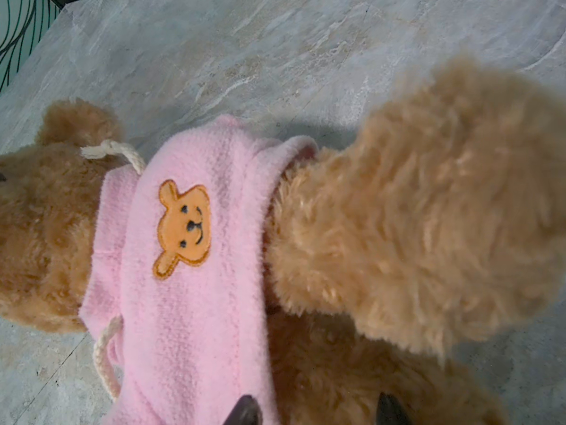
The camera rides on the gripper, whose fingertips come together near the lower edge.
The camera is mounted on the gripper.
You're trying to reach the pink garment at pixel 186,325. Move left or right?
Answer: left
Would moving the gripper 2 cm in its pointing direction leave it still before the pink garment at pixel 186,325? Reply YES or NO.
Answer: YES
